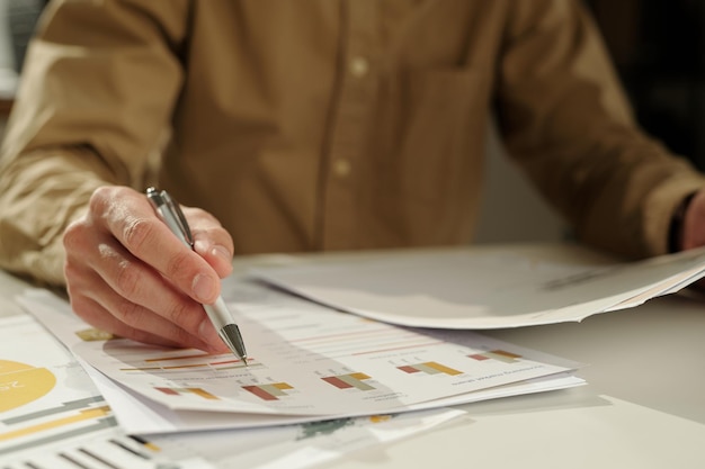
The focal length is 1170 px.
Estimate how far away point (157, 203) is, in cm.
75.9
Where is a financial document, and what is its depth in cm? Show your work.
Position in the image: (310, 363)
Opposite edges: (21, 300), (580, 381)
Span in pixels = sqrt((580 - 21)^2 + (381 - 300)^2) = 565 px
Physical span ≈ 33.1 cm
Depth = focal length * physical span / span in pixels = 1170 * 33.1 / 565 = 68.5 cm
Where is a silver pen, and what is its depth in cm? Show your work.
Position in the image: (187, 237)
Opposite edges: (153, 188), (246, 363)
Span in pixels = sqrt((246 - 153)^2 + (363 - 188)^2) = 198 px
Physical span ≈ 12.4 cm
Depth = focal length * physical span / span in pixels = 1170 * 12.4 / 198 = 73.3 cm
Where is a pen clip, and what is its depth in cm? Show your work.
Position in the image: (171, 210)
Opposite edges: (151, 188), (193, 245)
Span in pixels = sqrt((193 - 151)^2 + (245 - 188)^2) = 71 px
Physical span ≈ 4.6 cm
Depth = focal length * physical span / span in pixels = 1170 * 4.6 / 71 = 75.8 cm
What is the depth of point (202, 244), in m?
0.727
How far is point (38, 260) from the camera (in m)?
0.890
